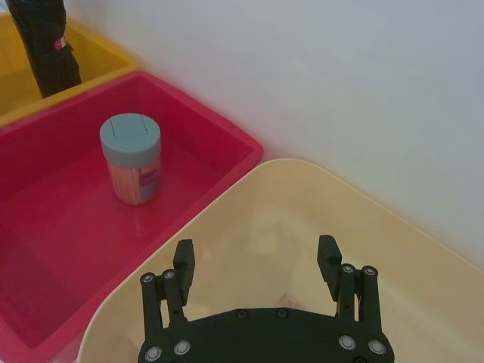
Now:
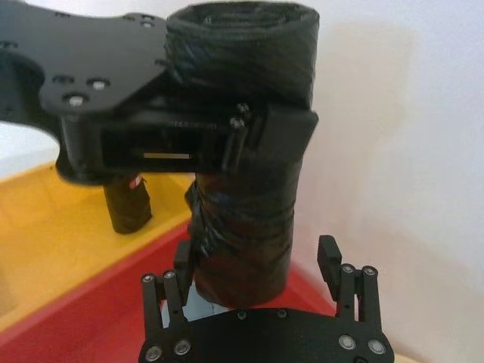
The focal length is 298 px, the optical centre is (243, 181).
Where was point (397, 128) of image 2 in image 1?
out of view
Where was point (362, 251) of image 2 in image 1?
[279, 75]
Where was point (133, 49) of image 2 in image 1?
out of view
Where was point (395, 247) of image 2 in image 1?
[303, 63]
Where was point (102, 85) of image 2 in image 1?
out of view
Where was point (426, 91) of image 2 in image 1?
out of view
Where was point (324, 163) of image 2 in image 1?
out of view
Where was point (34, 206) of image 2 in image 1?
out of view
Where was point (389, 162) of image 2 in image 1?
out of view
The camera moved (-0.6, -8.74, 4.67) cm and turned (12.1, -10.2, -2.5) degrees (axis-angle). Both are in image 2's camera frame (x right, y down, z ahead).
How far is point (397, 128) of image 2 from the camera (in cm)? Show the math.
Same point in image 1: out of view, so can't triangulate
Depth by eye ≈ 17.1 cm
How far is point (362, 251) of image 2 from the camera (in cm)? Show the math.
Same point in image 1: (279, 75)
Lens distortion: small
Without the rotation = (279, 75) rotated by (-12.1, 10.2, 2.5) degrees = (335, 142)
Shift in y = 142 − 251 = -109 px
Pixels from centre = 142 − 181 = -39 px
Depth = (focal length × move down − pixels from centre × move ahead) / shift = (298 × (-8.74) − (-39) × 4.67) / (-109) = (-2604.52 − (-182.13)) / (-109) = -2422.39 / (-109) = 22.2 cm
